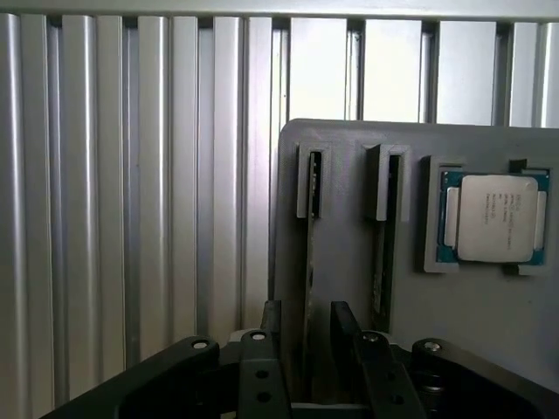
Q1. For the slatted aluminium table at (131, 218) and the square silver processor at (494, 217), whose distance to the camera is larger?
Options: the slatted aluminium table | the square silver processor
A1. the slatted aluminium table

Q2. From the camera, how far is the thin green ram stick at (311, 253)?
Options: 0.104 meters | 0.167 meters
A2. 0.167 meters

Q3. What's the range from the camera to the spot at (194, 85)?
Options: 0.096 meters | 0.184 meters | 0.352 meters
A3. 0.184 meters

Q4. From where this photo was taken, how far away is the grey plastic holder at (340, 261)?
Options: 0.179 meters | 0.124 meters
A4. 0.179 meters

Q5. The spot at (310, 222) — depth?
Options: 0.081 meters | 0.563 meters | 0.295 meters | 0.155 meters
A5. 0.155 meters

